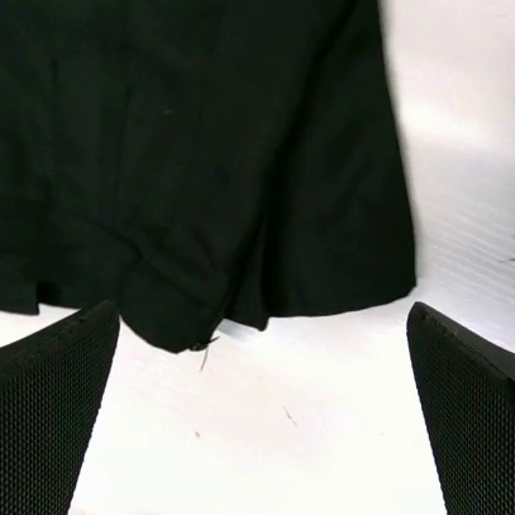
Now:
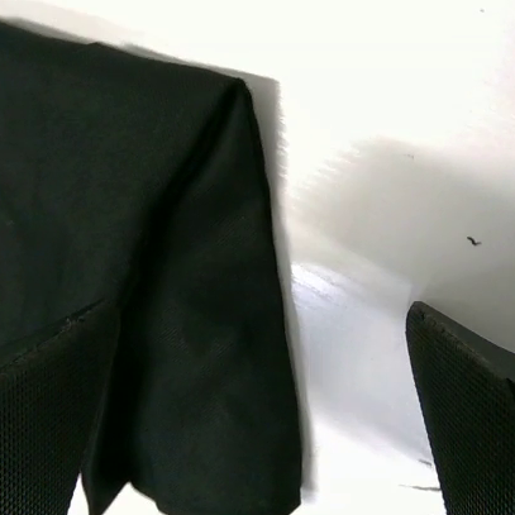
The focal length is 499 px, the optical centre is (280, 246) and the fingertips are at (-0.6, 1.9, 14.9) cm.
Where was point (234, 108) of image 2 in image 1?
out of view
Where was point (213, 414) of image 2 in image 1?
[351, 210]
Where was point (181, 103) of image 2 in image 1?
out of view
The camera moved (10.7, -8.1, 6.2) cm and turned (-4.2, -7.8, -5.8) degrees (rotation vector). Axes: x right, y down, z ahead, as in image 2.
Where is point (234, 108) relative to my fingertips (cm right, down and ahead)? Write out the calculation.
Match in image 1: out of view, so can't triangulate
Depth by eye: about 14.1 cm
Right of the camera = (x - centre x) * depth / focal length = (234 - 280) * 14.1 / 499 = -1.3 cm
Down from the camera = (y - centre y) * depth / focal length = (108 - 246) * 14.1 / 499 = -3.9 cm
From the fingertips = (right, down, depth) - fingertips = (-1.3, -3.9, 14.1) - (-0.6, 1.9, 14.9) = (-0.7, -5.8, -0.8) cm
Between the fingers? no
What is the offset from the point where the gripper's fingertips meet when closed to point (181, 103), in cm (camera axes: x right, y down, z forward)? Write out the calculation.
Match in image 1: out of view, so can't triangulate
Depth by eye: about 14.4 cm
Right of the camera = (x - centre x) * depth / focal length = (181 - 280) * 14.4 / 499 = -2.9 cm
Down from the camera = (y - centre y) * depth / focal length = (103 - 246) * 14.4 / 499 = -4.1 cm
From the fingertips = (right, down, depth) - fingertips = (-2.9, -4.1, 14.4) - (-0.6, 1.9, 14.9) = (-2.3, -6.0, -0.5) cm
Between the fingers? no
